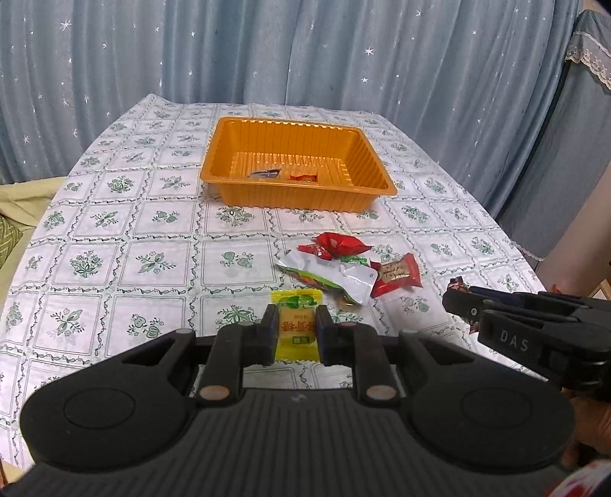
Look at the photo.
(1) which one closer to camera, the spot at (476,117) or the tray at pixel (298,190)?
Solution: The tray at pixel (298,190)
(2) camera to the spot at (359,159) distance pls
A rough figure will do.
Solution: 485 mm
(3) Distance of the spot at (326,189) from the lens? A rough figure will do.
Solution: 367 mm
(4) which one closer to camera, the table at pixel (114,237) or the spot at (159,311)?
Solution: The spot at (159,311)
(5) Nearer to camera: the spot at (124,371), or the spot at (192,218)?
Solution: The spot at (124,371)
(6) Say the depth of the spot at (196,195). A rough figure will do.
Solution: 415 mm
(7) How far would I have to move to get from the spot at (359,159) to the tray at pixel (298,190) in a straight line? A rough figure will do.
Solution: 168 mm
(8) Distance, the table at pixel (114,237) to the spot at (192,218)? A rough figure will do.
Solution: 115 mm
